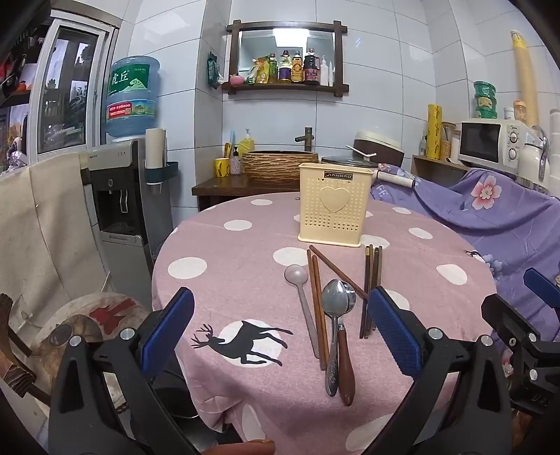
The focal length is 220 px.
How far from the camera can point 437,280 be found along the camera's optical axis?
298mm

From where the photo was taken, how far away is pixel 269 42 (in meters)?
1.024

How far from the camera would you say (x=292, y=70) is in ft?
3.361

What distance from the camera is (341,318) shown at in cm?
24.2

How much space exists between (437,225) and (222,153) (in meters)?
1.235

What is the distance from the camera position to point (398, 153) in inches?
40.30

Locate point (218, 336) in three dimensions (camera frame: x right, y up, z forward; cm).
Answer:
(-6.9, -12.5, 21.5)

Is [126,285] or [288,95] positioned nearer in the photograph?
[126,285]

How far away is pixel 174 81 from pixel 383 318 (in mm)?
1179

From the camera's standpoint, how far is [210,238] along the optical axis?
1.470 ft

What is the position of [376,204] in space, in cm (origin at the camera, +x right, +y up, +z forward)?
(35.2, 7.9, 72.7)

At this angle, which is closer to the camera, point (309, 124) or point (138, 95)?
point (138, 95)

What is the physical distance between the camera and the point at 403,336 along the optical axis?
69 millimetres

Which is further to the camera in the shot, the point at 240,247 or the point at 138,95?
the point at 138,95

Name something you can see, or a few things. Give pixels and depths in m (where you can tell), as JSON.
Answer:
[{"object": "purple floral cloth", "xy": [490, 209]}, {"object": "pale plastic spoon", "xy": [296, 274], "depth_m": 0.315}, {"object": "water dispenser", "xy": [122, 195]}, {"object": "basin counter", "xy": [276, 164], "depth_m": 0.903}, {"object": "cream utensil holder", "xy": [332, 207], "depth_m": 0.404}, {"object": "pink dotted round table", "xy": [223, 272], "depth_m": 0.335}]

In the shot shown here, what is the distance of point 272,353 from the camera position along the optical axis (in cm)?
19.8

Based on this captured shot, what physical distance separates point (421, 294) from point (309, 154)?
2.636 feet

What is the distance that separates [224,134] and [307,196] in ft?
3.565
